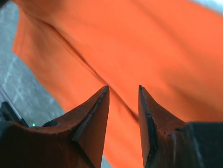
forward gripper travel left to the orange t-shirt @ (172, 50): 4.5 cm
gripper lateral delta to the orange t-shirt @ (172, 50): right: 4.6 cm
